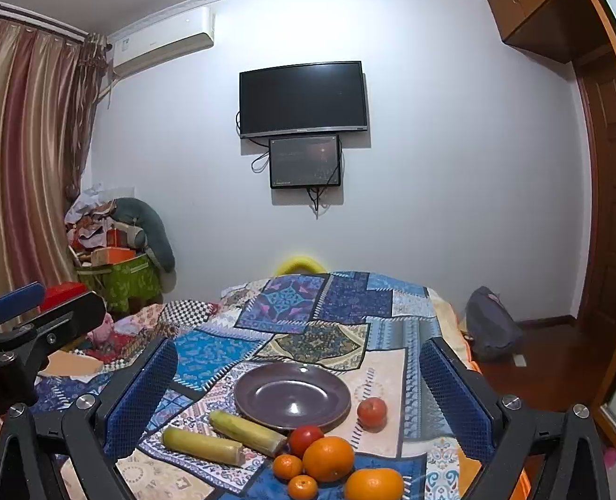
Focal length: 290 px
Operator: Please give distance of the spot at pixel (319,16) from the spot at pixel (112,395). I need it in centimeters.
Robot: ~205 cm
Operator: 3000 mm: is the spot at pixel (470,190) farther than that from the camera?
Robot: No
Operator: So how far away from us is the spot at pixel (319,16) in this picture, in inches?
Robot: ~56 in
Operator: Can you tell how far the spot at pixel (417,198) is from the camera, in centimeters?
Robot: ~156 cm
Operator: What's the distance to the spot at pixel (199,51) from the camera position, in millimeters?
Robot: ~1546 mm
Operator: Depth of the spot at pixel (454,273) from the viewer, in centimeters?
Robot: ~161 cm
